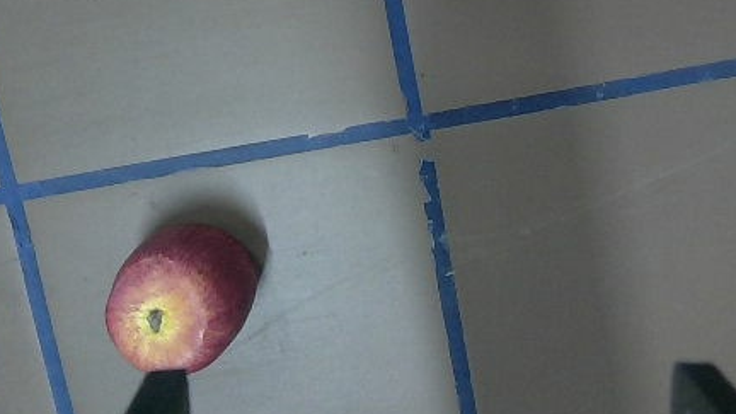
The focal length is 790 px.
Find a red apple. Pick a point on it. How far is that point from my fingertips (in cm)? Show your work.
Where the fingertips would meet: pixel (425, 383), depth ≈ 16.0 cm
Red apple: pixel (183, 292), depth ≈ 39.9 cm
Ahead = object depth - fingertip depth = 39.9 - 16.0 = 23.9 cm
Right of the fingertips ≈ -10.4 cm
Down from the fingertips ≈ 3.9 cm
Total distance = √(ahead² + right² + down²) = √(23.9² + (-10.4)² + 3.9²) = 26.4 cm
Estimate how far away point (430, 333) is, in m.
0.467
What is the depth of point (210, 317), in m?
0.400
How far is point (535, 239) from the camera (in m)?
0.457
